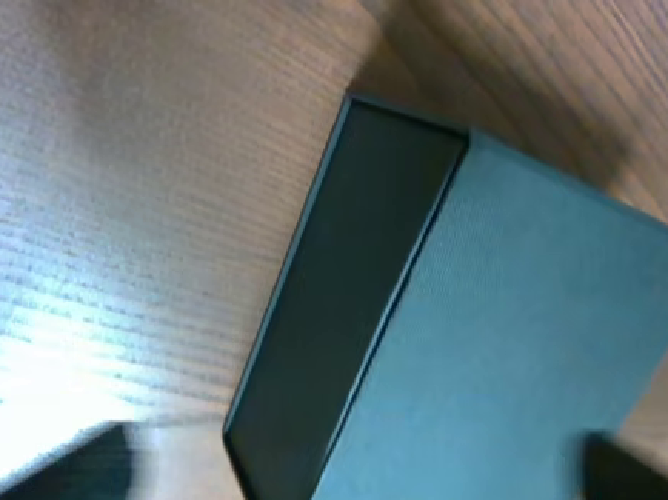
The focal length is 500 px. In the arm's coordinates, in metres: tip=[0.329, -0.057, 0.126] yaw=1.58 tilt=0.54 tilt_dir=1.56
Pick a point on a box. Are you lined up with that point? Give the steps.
Box: at (484, 300)
Going straight down, the gripper lands at: (184, 228)
Offset right in the picture ≈ 0.085 m
Offset up in the picture ≈ -0.015 m
Picture right, in the arm's axes = (cos(yaw), sin(yaw)) = (cos(1.58), sin(1.58)) = (-0.009, 1.000)
Picture up, in the arm's axes = (-sin(yaw), cos(yaw)) = (-1.000, -0.009)
Move = offset right × picture right + offset up × picture up = 0.085 × (-0.009, 1.000) + (-0.015) × (-1.000, -0.009) = (0.014, 0.085) m
Target = tip + move = (0.329, -0.057) + (0.014, 0.085) = (0.343, 0.028) m
Distance to move = √(0.014² + 0.085²) = 0.086 m
Lined up (within 0.02 m)? 0.086 ≥ 0.02, so no
